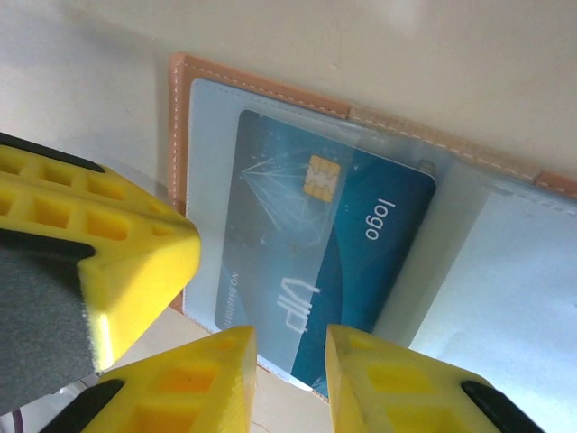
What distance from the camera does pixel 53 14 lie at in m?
0.135

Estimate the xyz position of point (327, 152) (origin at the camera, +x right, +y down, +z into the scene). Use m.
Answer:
(0.011, -0.017, 0.092)

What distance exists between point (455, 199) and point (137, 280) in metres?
0.077

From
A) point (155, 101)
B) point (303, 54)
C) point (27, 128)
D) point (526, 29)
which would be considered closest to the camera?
point (526, 29)

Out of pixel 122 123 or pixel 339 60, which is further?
pixel 122 123

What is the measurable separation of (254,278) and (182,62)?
0.243ft

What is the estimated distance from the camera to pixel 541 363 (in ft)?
0.258

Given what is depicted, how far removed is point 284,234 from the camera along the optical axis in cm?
10.9

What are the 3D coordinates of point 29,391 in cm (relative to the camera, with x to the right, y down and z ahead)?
(-6.0, 4.1, 8.2)

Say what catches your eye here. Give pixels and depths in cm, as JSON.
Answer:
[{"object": "card", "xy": [315, 244], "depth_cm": 10.3}]

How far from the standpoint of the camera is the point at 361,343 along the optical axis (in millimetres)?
80

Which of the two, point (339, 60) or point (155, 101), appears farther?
point (155, 101)

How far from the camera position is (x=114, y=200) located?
0.098 metres

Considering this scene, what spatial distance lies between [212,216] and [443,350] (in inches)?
3.32

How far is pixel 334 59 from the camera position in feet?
0.286

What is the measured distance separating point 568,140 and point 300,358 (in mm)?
96

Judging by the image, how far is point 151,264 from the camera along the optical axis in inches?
3.52

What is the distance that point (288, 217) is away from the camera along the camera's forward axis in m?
0.106
